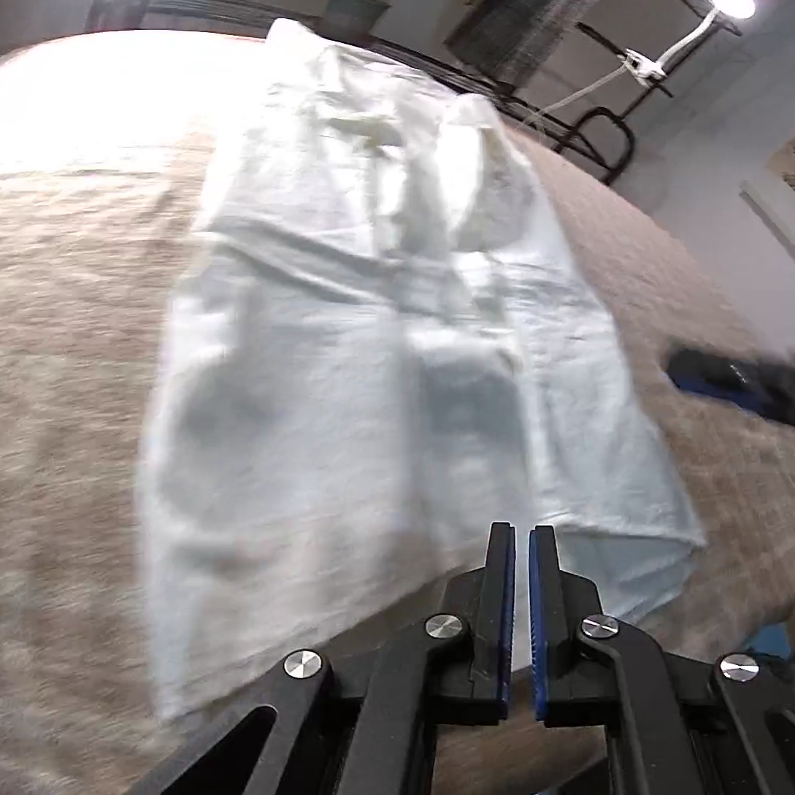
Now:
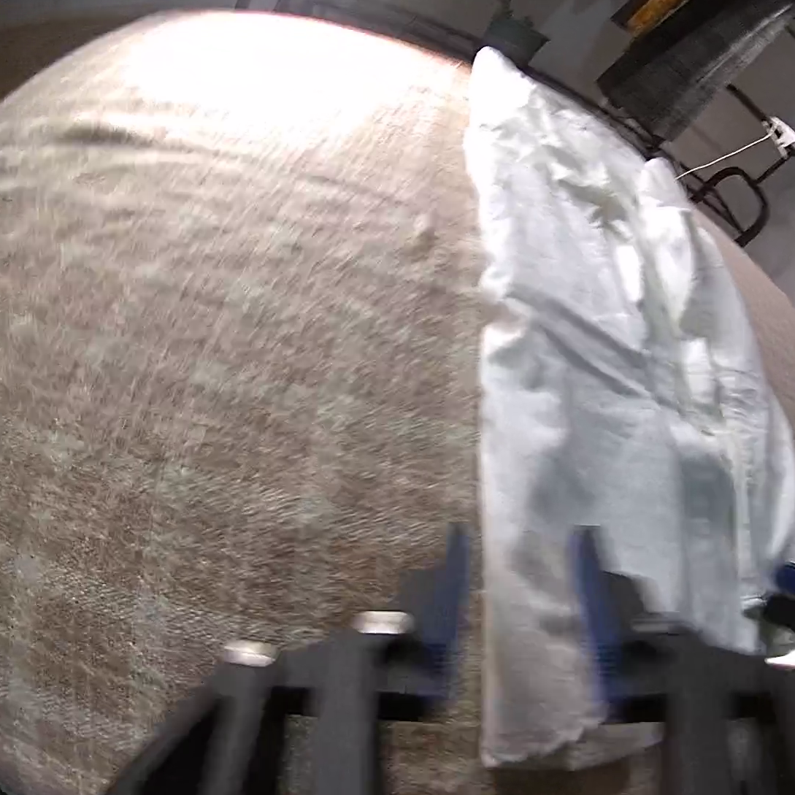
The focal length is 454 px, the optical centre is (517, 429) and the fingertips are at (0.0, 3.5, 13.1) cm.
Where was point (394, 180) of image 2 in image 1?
[155, 157]
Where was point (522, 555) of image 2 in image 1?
[162, 479]
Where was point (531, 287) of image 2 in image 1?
[233, 216]
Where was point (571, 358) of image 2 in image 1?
[271, 275]
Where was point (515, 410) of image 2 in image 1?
[188, 336]
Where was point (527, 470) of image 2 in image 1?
[174, 390]
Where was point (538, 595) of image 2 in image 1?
[177, 522]
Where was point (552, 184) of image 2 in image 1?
[317, 124]
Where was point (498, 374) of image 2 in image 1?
[181, 305]
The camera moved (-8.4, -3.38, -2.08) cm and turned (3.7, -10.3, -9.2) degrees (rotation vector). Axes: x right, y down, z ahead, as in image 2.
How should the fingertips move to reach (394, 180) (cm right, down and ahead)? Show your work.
Match in image 1: (155, 157)
Lens distortion: too large to triangulate
Depth ~ 22.7 cm
Right of the camera ~ -7.1 cm
Down from the camera ~ -14.4 cm
From the fingertips = (right, down, depth) - fingertips = (-7.1, -14.4, 22.7) - (0.0, 3.5, 13.1) = (-7.1, -17.9, 9.6) cm
Between the fingers? no
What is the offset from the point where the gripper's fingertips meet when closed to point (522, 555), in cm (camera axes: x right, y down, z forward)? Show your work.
Match in image 1: (162, 479)
Lens distortion: too large to triangulate
Depth ~ 14.4 cm
Right of the camera = (x - centre x) * depth / focal length = (522 - 517) * 14.4 / 454 = 0.2 cm
Down from the camera = (y - centre y) * depth / focal length = (555 - 429) * 14.4 / 454 = 4.0 cm
From the fingertips = (right, down, depth) - fingertips = (0.2, 4.0, 14.4) - (0.0, 3.5, 13.1) = (0.2, 0.5, 1.3) cm
Between the fingers? maybe
